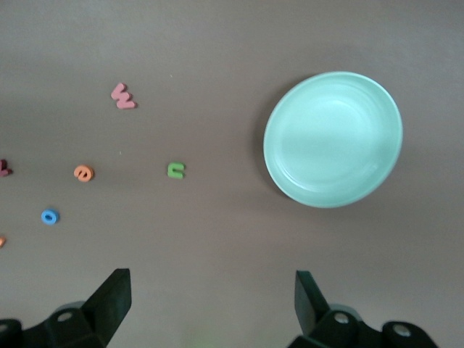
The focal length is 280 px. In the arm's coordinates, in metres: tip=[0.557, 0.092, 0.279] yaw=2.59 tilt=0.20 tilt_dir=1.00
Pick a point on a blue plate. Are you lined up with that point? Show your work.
Blue plate: pixel (334, 133)
Spot straight below the gripper: (225, 156)
Offset right in the image ≈ 0.163 m
Offset up in the image ≈ 0.035 m
Image right, in the arm's axes = (cos(yaw), sin(yaw)) = (cos(2.59), sin(2.59)) = (-0.852, 0.524)
Image up, in the arm's axes = (-sin(yaw), cos(yaw)) = (-0.524, -0.852)
Move = offset right × image right + offset up × image up = 0.163 × (-0.852, 0.524) + 0.035 × (-0.524, -0.852) = (-0.157, 0.056) m
New position = tip + move = (0.557, 0.092) + (-0.157, 0.056) = (0.400, 0.148) m
Distance to move = √((-0.157)² + 0.056²) = 0.167 m
Lined up (within 0.02 m)? 0.167 ≥ 0.02, so no
